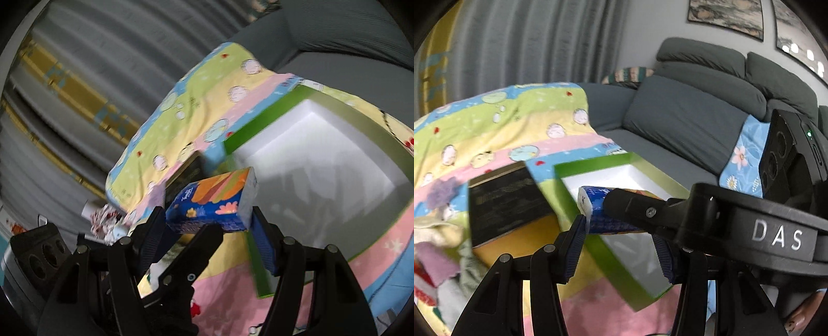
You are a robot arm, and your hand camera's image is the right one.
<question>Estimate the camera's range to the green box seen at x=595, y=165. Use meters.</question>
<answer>0.338 meters</answer>
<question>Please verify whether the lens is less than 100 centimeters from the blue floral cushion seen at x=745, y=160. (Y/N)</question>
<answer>Y</answer>
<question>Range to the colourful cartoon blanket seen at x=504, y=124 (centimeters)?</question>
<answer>43.1 centimeters</answer>
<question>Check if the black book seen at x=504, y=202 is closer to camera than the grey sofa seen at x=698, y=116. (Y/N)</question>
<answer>Y</answer>
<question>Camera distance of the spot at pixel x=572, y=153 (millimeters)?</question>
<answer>467 millimeters</answer>
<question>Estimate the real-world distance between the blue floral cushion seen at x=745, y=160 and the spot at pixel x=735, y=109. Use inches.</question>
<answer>9.8 inches</answer>
